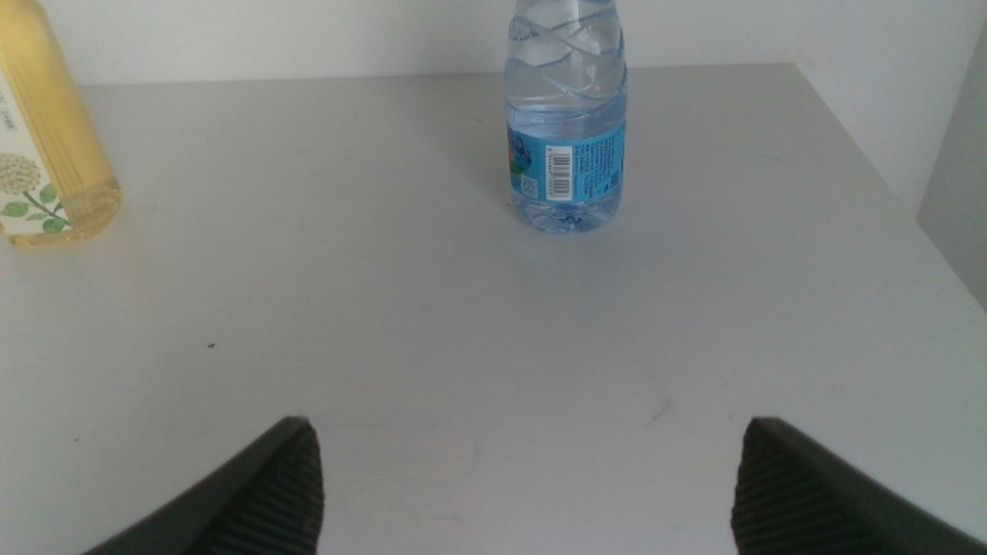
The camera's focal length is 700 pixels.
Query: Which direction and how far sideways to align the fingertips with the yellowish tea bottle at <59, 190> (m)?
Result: left by 0.260 m
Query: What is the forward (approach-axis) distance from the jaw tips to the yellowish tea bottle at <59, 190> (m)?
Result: approx. 0.297 m
